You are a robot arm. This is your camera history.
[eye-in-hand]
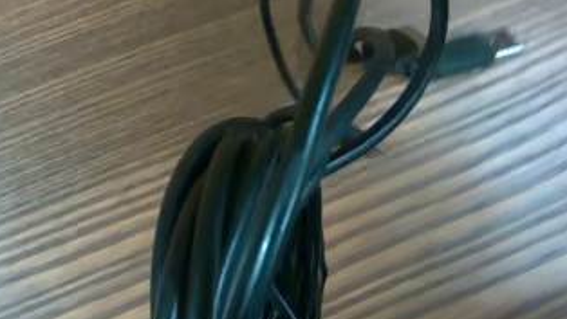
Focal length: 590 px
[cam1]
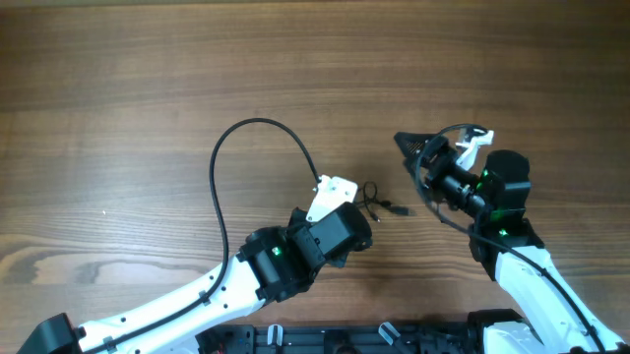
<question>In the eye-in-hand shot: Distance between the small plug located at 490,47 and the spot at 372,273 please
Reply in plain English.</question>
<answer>A string stretched from the small plug located at 490,47 to the spot at 372,273 would measure 0.108m.</answer>
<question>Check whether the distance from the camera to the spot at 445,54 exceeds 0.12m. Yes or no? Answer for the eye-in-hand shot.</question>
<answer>Yes.</answer>
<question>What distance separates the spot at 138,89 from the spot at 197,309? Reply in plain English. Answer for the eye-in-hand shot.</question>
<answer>Going straight from the spot at 138,89 to the spot at 197,309 covers 0.166m.</answer>
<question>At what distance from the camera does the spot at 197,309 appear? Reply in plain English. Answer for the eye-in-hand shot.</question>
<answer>The spot at 197,309 lies at roughly 0.078m from the camera.</answer>
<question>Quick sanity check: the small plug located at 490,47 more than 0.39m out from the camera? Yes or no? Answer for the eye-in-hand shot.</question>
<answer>No.</answer>
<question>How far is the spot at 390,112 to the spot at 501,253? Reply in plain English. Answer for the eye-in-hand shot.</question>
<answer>Taking depth into account, the spot at 390,112 and the spot at 501,253 are 0.071m apart.</answer>
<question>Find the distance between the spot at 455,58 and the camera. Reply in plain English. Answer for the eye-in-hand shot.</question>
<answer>Measured from the camera, the spot at 455,58 is 0.258m away.</answer>
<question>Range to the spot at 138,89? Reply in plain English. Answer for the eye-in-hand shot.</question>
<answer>The camera depth at the spot at 138,89 is 0.230m.</answer>
